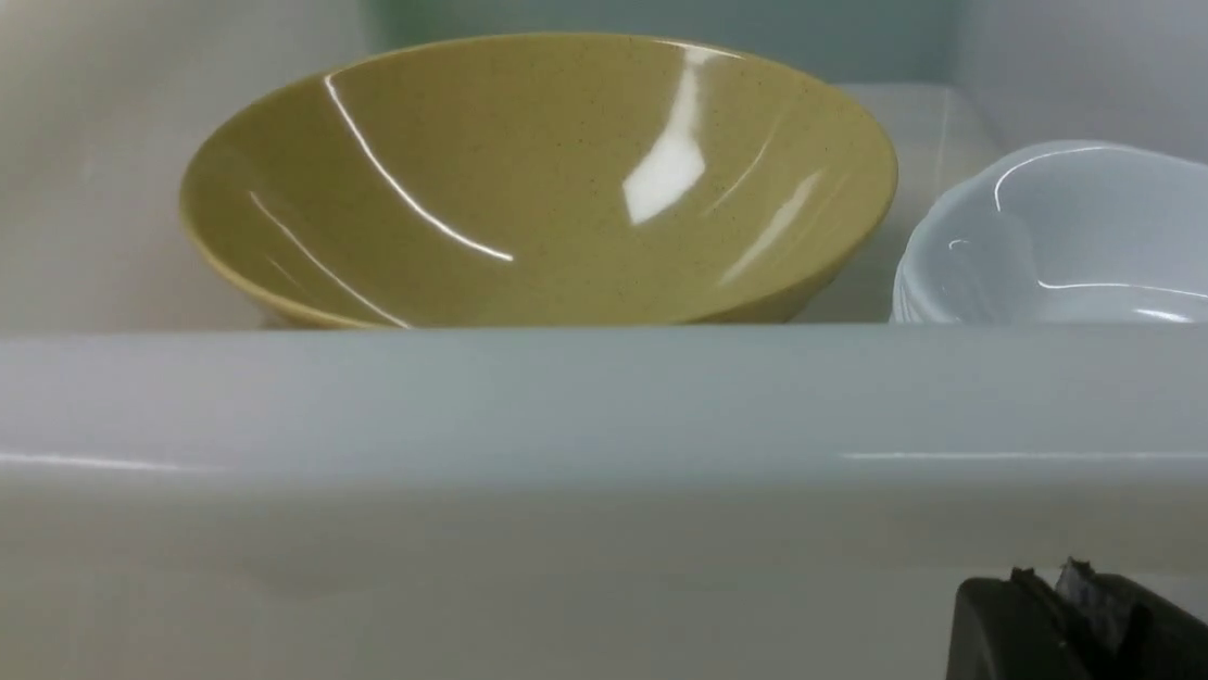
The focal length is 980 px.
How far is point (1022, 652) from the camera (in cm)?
9.7
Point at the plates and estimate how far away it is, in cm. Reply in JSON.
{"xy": [1124, 238], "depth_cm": 27.3}
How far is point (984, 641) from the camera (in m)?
0.102
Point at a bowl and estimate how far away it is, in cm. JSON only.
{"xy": [539, 185], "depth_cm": 40.6}
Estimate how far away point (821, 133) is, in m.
0.360
